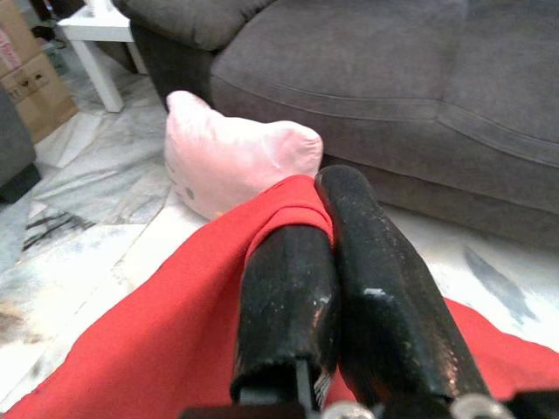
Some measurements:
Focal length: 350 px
[INFO] depth at the surface at [306, 156]: 29.3 inches
[INFO] depth of the surface at [198, 209]: 36.3 inches
[INFO] depth to the surface at [528, 209]: 27.6 inches
[INFO] estimated depth of the surface at [33, 360]: 31.2 inches
[INFO] nearest pick (the surface at [477, 246], the surface at [237, 151]): the surface at [237, 151]
